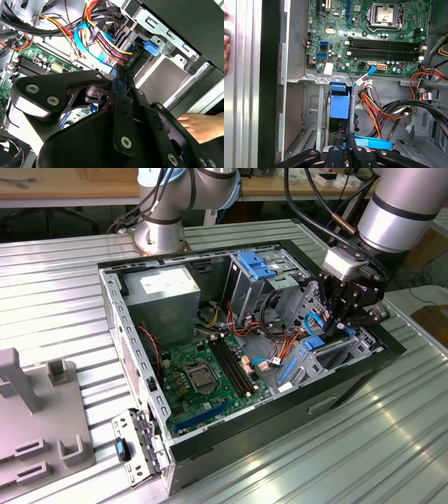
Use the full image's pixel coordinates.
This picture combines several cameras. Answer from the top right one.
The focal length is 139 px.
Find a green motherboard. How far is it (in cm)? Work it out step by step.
Pixel: (364, 52)
Endpoints: (307, 31), (425, 38)
Apparent size = √((425 - 307)² + (38 - 31)²) = 118 px
Physical size ≈ 24.8 cm
Depth = focal length · physical size / apparent size = 139 · 24.8 / 118 = 29.2 cm
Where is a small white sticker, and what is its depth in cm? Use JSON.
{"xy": [328, 68], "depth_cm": 24.5}
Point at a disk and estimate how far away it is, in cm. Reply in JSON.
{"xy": [339, 105], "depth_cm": 16.1}
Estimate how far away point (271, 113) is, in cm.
14.8
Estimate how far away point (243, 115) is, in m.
0.338
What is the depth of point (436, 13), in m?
0.277
